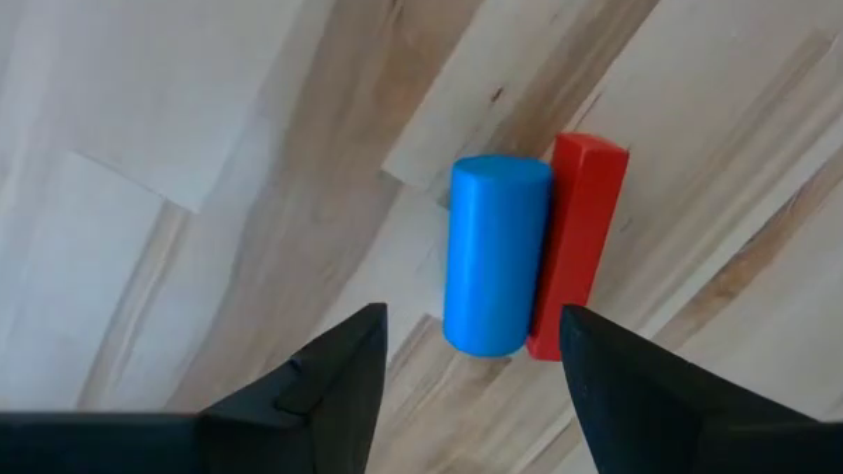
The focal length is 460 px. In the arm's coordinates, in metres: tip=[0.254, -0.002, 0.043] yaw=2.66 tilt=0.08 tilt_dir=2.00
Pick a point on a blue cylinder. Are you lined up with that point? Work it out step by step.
Blue cylinder: at (500, 194)
Going straight down, the gripper lands at: (464, 263)
Offset right in the picture ≈ 0.009 m
Offset up in the picture ≈ 0.024 m
Picture right, in the arm's axes = (cos(yaw), sin(yaw)) = (cos(2.66), sin(2.66)) = (-0.886, 0.463)
Picture up, in the arm's axes = (-sin(yaw), cos(yaw)) = (-0.463, -0.886)
Move = offset right × picture right + offset up × picture up = 0.009 × (-0.886, 0.463) + 0.024 × (-0.463, -0.886) = (-0.019, -0.017) m
Target = tip + move = (0.254, -0.002) + (-0.019, -0.017) = (0.235, -0.019) m
Distance to move = √((-0.019)² + (-0.017)²) = 0.025 m
Lined up (within 0.02 m)? 0.025 ≥ 0.02, so no
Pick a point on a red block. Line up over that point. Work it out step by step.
Red block: at (591, 160)
Going straight down, the gripper lands at: (464, 263)
Offset right in the picture ≈ 0.036 m
Offset up in the picture ≈ 0.033 m
Picture right, in the arm's axes = (cos(yaw), sin(yaw)) = (cos(2.66), sin(2.66)) = (-0.886, 0.463)
Picture up, in the arm's axes = (-sin(yaw), cos(yaw)) = (-0.463, -0.886)
Move = offset right × picture right + offset up × picture up = 0.036 × (-0.886, 0.463) + 0.033 × (-0.463, -0.886) = (-0.047, -0.013) m
Target = tip + move = (0.254, -0.002) + (-0.047, -0.013) = (0.207, -0.015) m
Distance to move = √((-0.047)² + (-0.013)²) = 0.049 m
Already lined up (within 0.02 m)? 0.049 ≥ 0.02, so no
